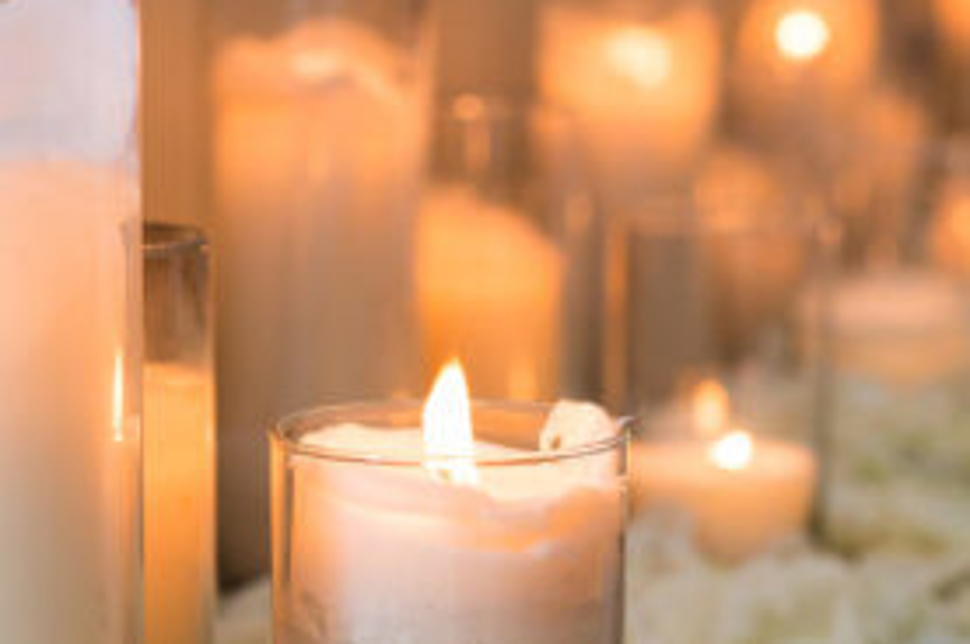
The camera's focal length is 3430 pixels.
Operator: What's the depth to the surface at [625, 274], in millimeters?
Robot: 1325 millimeters.
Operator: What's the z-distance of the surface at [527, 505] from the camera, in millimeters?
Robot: 849 millimeters.
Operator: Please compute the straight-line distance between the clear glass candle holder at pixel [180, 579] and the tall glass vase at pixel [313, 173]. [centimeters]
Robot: 28.4 centimeters.
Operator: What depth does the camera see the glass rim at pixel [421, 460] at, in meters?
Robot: 0.850 meters.
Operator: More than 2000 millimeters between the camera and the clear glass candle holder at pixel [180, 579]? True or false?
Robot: False.
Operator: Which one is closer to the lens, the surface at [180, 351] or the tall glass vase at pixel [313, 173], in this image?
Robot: The surface at [180, 351].
